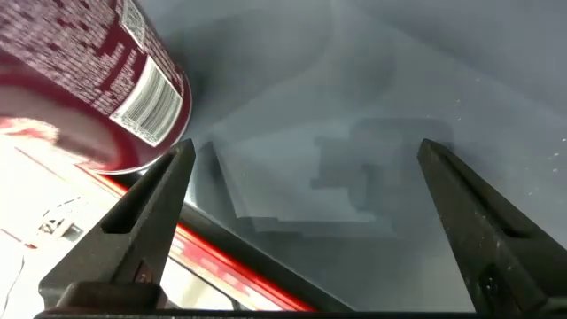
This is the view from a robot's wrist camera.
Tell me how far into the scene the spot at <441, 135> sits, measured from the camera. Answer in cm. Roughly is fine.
15cm
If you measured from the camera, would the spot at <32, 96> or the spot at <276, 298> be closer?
the spot at <32, 96>
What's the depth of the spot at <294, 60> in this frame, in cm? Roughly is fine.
15cm
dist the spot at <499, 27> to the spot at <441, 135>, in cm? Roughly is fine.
8cm
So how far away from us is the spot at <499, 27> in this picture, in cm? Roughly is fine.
16cm
